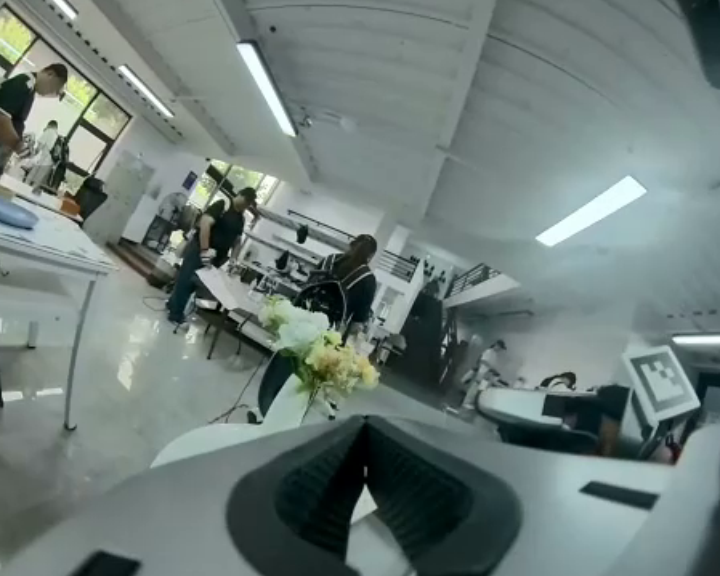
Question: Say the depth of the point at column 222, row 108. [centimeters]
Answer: 288.3 centimeters

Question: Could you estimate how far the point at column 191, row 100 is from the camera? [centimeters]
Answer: 277.4 centimeters

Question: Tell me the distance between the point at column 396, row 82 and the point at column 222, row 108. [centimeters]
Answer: 283.4 centimeters

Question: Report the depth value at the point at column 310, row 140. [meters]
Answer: 3.060 meters

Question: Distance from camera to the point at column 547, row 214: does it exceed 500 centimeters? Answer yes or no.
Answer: no

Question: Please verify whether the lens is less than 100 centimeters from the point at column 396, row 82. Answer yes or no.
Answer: no

